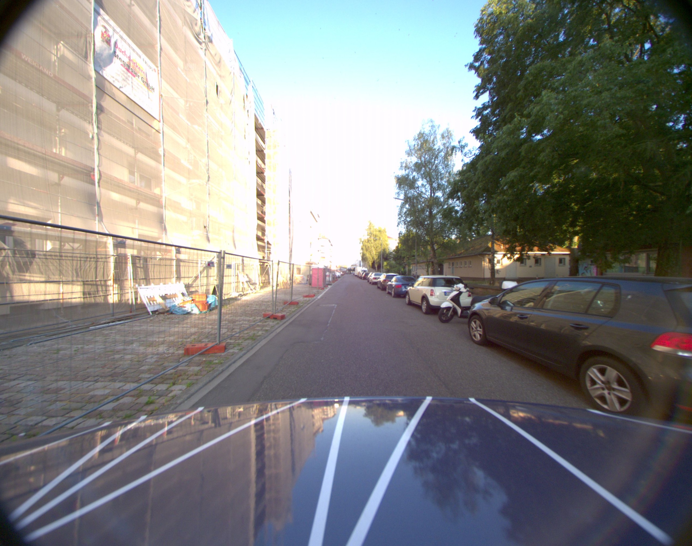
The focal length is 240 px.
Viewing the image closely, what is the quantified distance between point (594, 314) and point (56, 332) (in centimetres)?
1067

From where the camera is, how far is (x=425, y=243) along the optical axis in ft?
91.8

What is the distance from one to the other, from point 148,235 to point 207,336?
7.44 m

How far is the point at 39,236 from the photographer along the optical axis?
5766 millimetres

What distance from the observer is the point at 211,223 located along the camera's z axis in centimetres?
1345

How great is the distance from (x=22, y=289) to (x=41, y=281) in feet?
8.01

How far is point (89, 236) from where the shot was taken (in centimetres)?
829

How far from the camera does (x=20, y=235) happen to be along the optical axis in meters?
5.30

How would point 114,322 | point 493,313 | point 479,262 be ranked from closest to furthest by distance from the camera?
point 493,313
point 114,322
point 479,262

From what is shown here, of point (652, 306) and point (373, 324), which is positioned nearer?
point (652, 306)

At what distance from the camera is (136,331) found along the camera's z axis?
6707 millimetres

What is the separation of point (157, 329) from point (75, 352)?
201 centimetres

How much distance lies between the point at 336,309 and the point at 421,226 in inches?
611

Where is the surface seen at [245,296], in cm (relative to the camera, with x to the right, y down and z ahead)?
(-638, 131, 1519)

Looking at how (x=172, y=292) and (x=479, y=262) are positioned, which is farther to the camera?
(x=479, y=262)

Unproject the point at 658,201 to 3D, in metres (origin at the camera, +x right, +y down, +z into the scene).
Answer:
(9.85, -2.36, 7.70)

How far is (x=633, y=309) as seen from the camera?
2476 millimetres

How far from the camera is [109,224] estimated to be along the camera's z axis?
8.98m

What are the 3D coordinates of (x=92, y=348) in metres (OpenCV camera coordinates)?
(-5.47, 1.56, 5.21)

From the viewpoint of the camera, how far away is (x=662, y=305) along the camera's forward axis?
2260mm

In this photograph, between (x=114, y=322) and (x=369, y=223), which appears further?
(x=369, y=223)

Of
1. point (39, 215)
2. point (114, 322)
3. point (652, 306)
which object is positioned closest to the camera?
point (652, 306)

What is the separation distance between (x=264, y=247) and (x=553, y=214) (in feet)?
75.1
